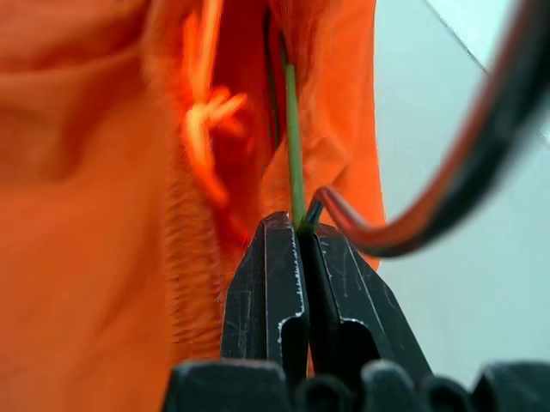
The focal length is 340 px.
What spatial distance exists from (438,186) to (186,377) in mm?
51

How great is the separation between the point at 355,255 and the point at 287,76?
63 millimetres

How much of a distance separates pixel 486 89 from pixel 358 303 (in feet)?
0.136

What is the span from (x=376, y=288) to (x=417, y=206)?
18 mm

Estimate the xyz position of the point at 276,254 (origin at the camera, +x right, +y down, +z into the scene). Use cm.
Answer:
(0.1, 1.0, 7.1)

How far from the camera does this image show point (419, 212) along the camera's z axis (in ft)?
0.211

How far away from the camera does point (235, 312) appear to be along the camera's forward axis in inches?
2.43

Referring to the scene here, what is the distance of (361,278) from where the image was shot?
0.223ft

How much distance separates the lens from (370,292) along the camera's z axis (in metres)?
0.065

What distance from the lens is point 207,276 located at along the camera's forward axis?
9.6 centimetres

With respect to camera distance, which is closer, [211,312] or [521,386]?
[521,386]

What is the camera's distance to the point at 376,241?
0.070 meters

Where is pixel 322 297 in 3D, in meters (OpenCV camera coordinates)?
(0.010, 0.018, 0.065)

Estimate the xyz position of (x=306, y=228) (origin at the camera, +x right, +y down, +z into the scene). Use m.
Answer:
(0.008, 0.006, 0.081)

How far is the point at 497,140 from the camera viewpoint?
0.050 m

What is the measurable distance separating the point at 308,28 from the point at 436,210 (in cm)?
7.7

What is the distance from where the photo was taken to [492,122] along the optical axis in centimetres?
5.0

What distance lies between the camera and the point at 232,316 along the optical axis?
6.1 centimetres

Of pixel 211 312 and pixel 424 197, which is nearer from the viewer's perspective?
pixel 424 197

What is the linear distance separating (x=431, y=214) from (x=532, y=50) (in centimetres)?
2.9
